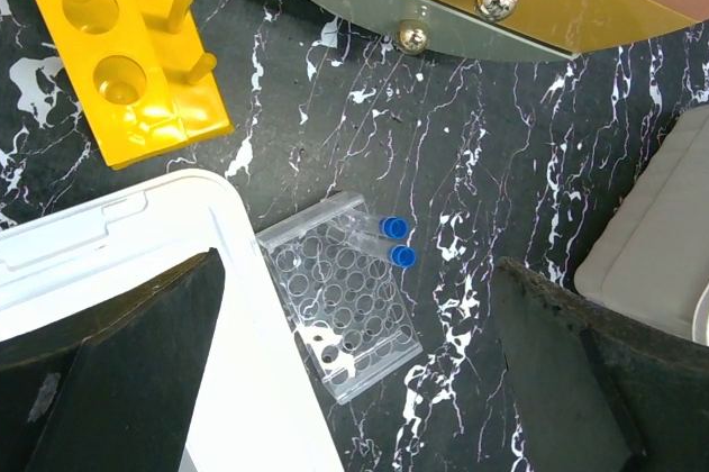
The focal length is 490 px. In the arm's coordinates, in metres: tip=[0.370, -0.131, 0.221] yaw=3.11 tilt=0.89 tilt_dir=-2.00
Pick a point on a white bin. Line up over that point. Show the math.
White bin: at (692, 236)
Where the gripper would land: (231, 212)
Error right in the picture ≈ 0.348 m
Error up in the picture ≈ -0.023 m
Picture right, in the arm's axes = (cos(yaw), sin(yaw)) = (cos(3.11), sin(3.11)) = (-1.000, 0.032)
Picture up, in the arm's axes = (-sin(yaw), cos(yaw)) = (-0.032, -1.000)
Move = error right × picture right + error up × picture up = 0.348 × (-1.000, 0.032) + (-0.023) × (-0.032, -1.000) = (-0.347, 0.034) m
Goal = tip + move = (0.370, -0.131) + (-0.347, 0.034) = (0.023, -0.097) m
Distance to move = √((-0.347)² + 0.034²) = 0.349 m
Lined up already (within 0.02 m)? 0.349 ≥ 0.02, so no
